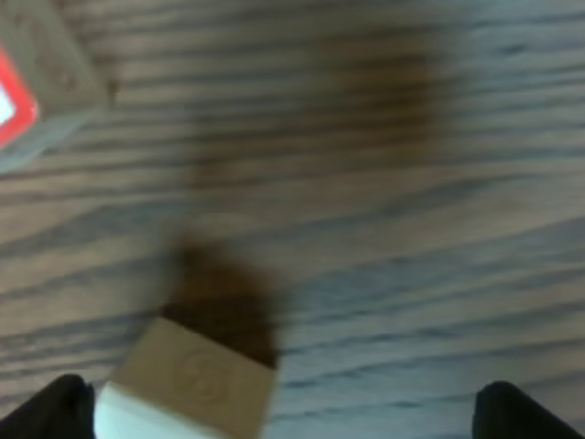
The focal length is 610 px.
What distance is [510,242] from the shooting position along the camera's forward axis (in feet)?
0.418

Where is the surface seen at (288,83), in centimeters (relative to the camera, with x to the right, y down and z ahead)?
(-0.1, -2.8, 12.5)

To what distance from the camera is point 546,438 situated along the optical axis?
0.074 m

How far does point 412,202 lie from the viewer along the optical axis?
128 mm

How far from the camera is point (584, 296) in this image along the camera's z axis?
0.422 ft

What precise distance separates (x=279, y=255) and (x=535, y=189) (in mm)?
55

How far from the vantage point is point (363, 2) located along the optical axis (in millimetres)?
119

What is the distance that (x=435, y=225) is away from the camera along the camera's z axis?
12.9 cm

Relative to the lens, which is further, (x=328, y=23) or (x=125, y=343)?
(x=125, y=343)

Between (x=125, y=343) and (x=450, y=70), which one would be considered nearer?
(x=450, y=70)

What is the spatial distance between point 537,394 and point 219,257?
77 millimetres

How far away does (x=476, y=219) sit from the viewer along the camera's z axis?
0.417 feet

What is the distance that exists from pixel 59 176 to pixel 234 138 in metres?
0.041

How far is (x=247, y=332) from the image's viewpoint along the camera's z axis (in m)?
0.141

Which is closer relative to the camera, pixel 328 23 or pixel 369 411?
pixel 328 23

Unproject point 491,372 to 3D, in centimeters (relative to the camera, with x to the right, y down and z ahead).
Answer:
(4.4, 3.3, 13.6)

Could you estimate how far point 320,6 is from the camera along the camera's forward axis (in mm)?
120

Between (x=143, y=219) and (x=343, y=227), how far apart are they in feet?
0.146

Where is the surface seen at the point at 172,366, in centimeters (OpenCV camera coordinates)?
(-2.4, 3.0, 12.5)

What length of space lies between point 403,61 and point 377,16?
0.010 m

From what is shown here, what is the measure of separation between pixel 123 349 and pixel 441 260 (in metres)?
0.076
